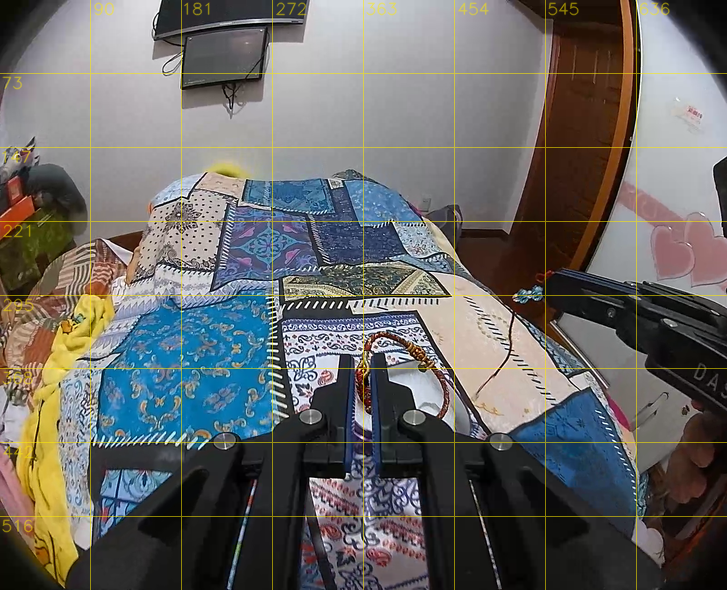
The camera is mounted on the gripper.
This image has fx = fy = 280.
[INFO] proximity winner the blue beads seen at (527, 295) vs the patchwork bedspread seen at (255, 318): blue beads
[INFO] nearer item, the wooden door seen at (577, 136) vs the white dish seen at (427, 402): white dish
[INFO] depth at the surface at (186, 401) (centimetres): 20
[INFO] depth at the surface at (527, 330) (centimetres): 37
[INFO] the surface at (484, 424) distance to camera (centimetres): 23
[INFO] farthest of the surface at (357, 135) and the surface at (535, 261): surface at (535, 261)
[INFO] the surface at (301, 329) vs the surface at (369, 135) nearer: surface at (301, 329)
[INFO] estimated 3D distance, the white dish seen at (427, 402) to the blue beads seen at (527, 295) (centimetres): 13
